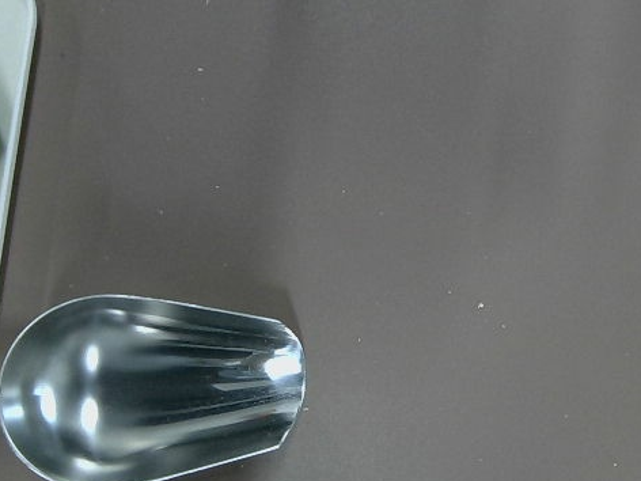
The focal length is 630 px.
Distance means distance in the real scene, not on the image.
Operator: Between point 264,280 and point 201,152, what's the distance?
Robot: 7.8cm
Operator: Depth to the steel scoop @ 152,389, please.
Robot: 33.0cm
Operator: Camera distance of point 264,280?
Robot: 35.2cm
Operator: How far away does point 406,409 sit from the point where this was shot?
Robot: 34.9cm
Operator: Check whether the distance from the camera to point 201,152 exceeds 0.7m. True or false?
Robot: false
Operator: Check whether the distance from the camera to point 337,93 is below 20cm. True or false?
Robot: false
